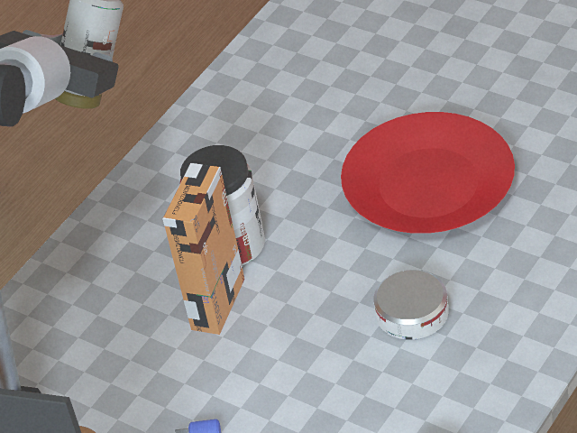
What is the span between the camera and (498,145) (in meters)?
2.289

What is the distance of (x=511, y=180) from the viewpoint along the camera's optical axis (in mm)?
2237

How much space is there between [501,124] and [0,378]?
777 millimetres

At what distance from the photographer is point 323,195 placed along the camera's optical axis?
2.297 meters

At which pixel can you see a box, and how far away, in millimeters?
[204, 248], 2067 millimeters

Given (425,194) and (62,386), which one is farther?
(425,194)

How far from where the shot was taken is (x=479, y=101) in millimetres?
2381

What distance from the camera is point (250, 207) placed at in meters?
2.177

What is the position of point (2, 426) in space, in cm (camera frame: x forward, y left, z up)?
(155.8, 24.3, -17.8)

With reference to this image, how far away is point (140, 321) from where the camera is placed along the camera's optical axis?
218.8cm

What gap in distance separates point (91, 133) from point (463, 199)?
1644 millimetres

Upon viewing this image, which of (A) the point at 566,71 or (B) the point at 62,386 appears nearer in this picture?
(B) the point at 62,386

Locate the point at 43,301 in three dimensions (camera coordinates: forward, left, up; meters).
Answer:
(2.232, 0.298, -0.104)

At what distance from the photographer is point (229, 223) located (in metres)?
2.135

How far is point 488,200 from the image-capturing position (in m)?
2.230

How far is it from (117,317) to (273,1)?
0.601 meters

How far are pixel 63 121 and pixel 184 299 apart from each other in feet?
5.706

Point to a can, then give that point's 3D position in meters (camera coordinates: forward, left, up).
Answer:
(411, 304), at (2.104, -0.141, -0.101)

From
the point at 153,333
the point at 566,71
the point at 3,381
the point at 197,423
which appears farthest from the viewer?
the point at 566,71
